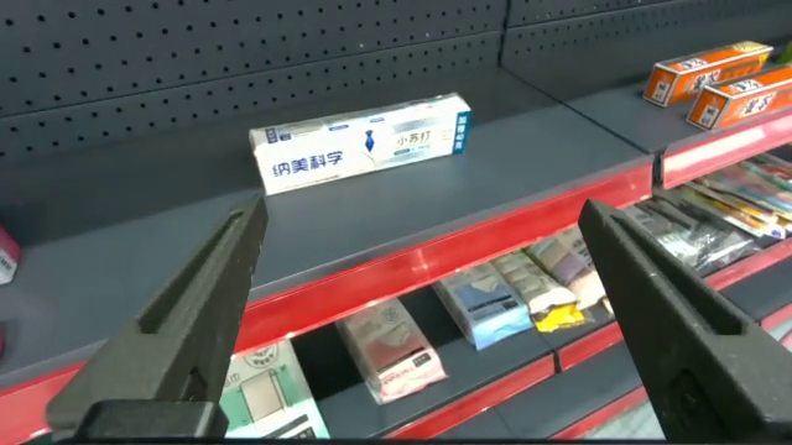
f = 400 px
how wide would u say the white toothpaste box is about 6.3 centimetres
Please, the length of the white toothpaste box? about 22.2 centimetres
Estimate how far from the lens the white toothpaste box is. about 40.8 centimetres
